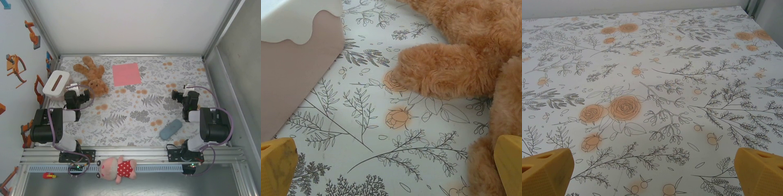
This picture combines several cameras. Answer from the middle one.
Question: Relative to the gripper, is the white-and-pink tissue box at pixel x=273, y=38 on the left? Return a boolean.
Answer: True

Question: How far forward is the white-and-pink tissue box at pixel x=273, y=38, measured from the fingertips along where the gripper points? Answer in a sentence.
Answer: The approach depth from the fingertips to the white-and-pink tissue box at pixel x=273, y=38 is about 5.0 cm.

